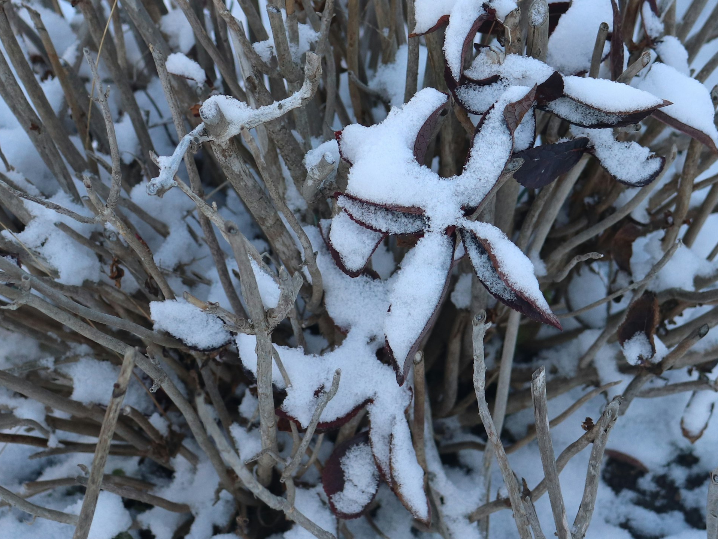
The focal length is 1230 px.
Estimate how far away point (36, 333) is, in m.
0.560
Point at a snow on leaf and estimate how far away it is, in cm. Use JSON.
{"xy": [434, 210], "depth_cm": 40.4}
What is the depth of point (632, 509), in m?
0.603
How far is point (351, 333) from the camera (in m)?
0.486
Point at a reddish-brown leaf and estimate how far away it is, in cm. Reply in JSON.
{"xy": [350, 478], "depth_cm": 48.8}
